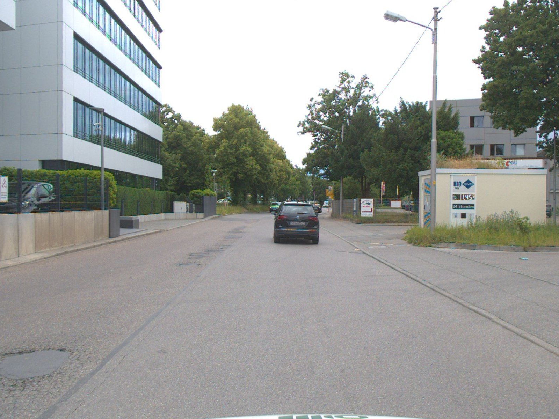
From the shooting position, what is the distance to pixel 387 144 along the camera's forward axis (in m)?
41.9

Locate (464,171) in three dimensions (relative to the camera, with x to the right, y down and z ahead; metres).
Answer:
(7.97, -1.57, 24.06)

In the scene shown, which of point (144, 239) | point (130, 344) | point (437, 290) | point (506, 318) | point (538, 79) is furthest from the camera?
point (538, 79)

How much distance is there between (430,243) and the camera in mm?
20024

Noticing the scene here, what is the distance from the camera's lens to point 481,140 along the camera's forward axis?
6449 centimetres

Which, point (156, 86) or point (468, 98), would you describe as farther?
point (468, 98)

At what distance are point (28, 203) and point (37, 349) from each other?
10017mm

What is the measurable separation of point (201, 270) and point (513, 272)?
6963 millimetres

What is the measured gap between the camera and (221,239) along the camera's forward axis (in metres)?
24.0

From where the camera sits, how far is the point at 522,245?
18.0 metres

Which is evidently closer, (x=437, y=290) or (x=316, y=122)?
(x=437, y=290)

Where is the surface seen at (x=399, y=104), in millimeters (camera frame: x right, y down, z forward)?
(9316, -7740, 43516)

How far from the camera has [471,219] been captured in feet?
72.4

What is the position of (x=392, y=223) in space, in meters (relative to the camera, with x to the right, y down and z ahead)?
(7.72, 0.95, 38.49)

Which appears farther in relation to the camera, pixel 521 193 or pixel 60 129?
pixel 60 129

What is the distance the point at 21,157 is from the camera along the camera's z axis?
3185cm

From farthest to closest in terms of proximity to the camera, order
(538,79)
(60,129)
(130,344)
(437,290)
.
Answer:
(60,129)
(538,79)
(437,290)
(130,344)

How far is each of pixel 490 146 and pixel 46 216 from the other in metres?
57.0

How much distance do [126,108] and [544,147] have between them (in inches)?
1158

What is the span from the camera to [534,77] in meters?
27.7

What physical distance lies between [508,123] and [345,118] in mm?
31842

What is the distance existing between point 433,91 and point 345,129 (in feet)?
103

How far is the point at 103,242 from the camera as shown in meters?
19.9
